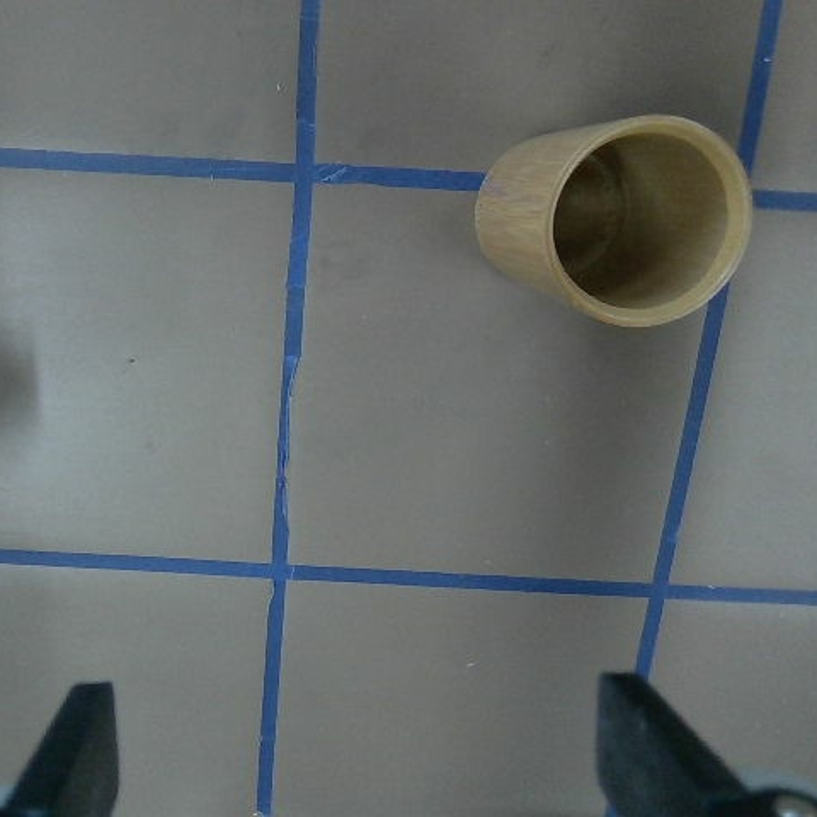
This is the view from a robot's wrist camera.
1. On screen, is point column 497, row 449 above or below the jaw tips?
above
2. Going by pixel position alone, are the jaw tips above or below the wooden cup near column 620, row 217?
below
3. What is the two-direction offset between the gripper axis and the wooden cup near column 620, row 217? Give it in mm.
right 160 millimetres, then up 129 millimetres
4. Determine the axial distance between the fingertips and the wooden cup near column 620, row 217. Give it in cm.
~27 centimetres
